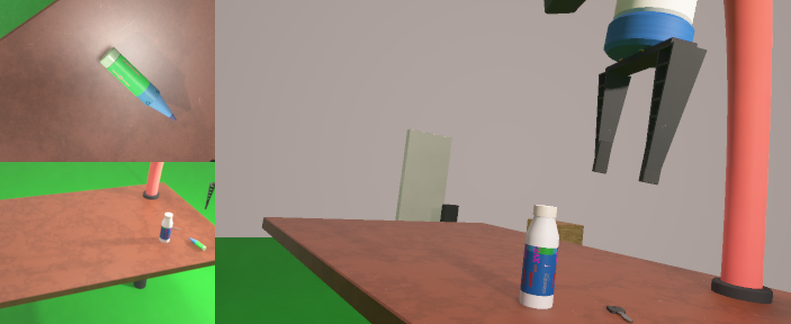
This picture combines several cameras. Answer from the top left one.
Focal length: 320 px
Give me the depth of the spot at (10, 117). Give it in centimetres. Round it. 29 centimetres
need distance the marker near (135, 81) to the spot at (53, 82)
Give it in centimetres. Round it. 7 centimetres
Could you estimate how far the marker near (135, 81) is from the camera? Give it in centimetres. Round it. 28 centimetres
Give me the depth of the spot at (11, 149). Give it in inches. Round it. 12 inches
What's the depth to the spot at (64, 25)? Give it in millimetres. 280 millimetres
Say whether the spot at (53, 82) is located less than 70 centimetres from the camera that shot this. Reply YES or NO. YES
